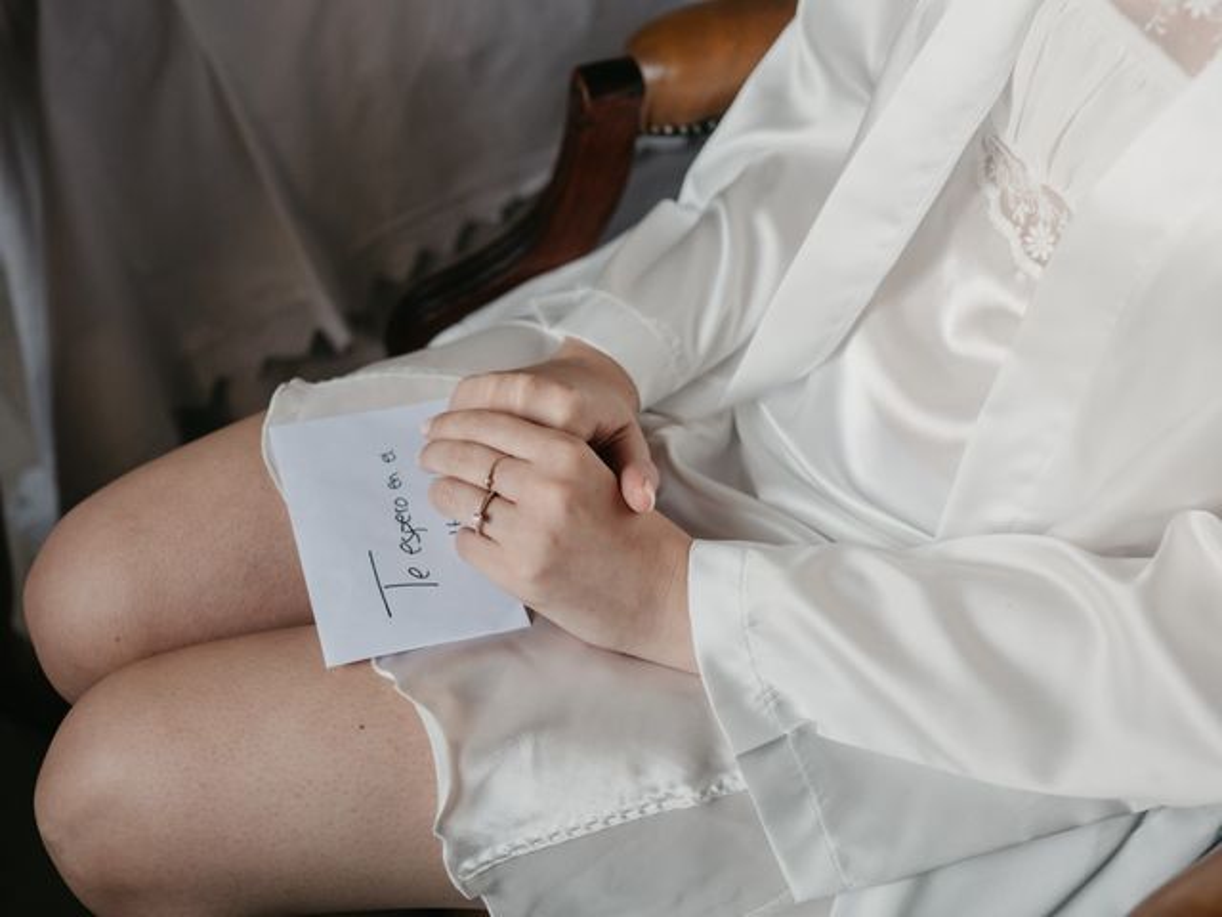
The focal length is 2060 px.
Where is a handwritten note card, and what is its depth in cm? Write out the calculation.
Location: (379, 539)
Edges: (317, 421), (434, 642)
Size in the image = sqrt((434 - 317)^2 + (642 - 421)^2) = 250 px
Actual size: about 11.5 cm
Distance from the camera = focal length * actual size / size in the image = 2060 * 11.5 / 250 = 94.8 cm
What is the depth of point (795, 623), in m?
0.876
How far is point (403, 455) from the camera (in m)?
0.989
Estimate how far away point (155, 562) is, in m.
0.994
